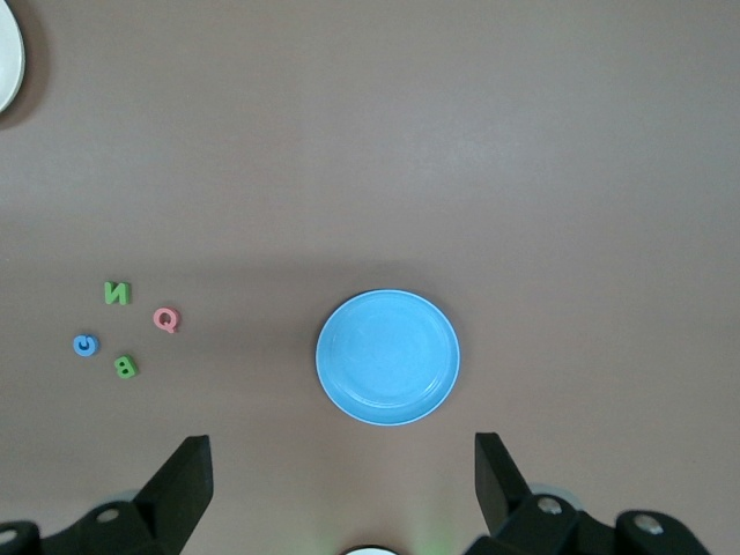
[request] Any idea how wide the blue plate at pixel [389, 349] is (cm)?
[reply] I'd estimate 19.7 cm.
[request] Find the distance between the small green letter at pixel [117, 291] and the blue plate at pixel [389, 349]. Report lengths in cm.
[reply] roughly 39.2 cm
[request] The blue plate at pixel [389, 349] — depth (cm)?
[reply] It's about 63.5 cm away.
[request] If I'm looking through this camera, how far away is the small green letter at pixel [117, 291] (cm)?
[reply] 62.6 cm, roughly.
